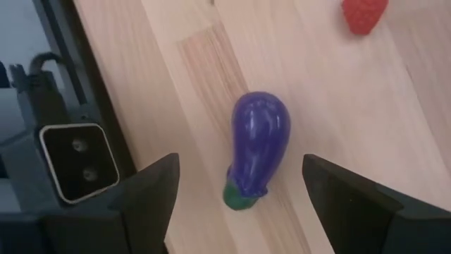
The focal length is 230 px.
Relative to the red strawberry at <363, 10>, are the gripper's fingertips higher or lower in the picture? In the picture, the gripper's fingertips appear lower than the red strawberry at <363, 10>.
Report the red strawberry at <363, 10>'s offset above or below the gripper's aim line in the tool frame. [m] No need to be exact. The gripper should go 0.07 meters up.
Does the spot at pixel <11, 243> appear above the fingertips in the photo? No.
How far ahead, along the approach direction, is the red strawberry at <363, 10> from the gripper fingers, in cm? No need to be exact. Around 5 centimeters to go.
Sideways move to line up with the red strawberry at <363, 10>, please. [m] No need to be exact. Looks like 0.07 meters right.
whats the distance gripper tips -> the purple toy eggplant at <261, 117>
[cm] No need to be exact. Distance is 3 centimeters.
